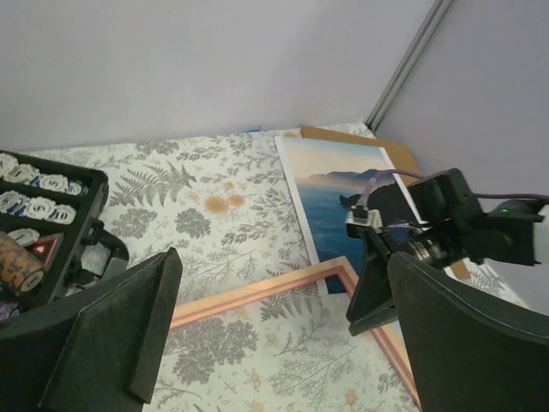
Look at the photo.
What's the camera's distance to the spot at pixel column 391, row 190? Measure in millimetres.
about 824 mm
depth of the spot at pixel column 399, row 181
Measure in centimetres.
about 85.7 cm
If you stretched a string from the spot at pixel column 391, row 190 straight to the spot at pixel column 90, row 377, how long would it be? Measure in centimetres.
about 80.4 cm
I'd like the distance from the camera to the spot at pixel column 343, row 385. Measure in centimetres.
about 50.3 cm
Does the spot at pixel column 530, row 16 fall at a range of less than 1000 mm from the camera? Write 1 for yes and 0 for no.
1
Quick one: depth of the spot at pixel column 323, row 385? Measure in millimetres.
about 496 mm
